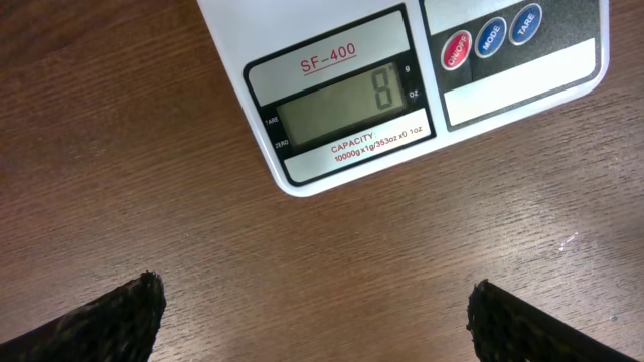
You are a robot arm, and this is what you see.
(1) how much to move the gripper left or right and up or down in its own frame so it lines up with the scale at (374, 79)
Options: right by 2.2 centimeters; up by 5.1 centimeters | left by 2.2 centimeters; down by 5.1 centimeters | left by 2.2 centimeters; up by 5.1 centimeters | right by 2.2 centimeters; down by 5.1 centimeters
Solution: right by 2.2 centimeters; up by 5.1 centimeters
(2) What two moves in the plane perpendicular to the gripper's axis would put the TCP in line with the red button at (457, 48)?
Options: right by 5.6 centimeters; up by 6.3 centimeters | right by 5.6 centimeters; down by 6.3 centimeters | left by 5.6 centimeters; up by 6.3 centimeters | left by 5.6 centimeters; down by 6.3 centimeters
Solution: right by 5.6 centimeters; up by 6.3 centimeters
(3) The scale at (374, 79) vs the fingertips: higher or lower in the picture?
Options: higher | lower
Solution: higher
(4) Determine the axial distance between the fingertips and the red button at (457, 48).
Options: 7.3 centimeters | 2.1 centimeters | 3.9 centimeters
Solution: 7.3 centimeters
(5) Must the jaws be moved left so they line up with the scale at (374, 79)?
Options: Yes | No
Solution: No
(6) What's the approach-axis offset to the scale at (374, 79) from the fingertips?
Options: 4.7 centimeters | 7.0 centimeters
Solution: 7.0 centimeters
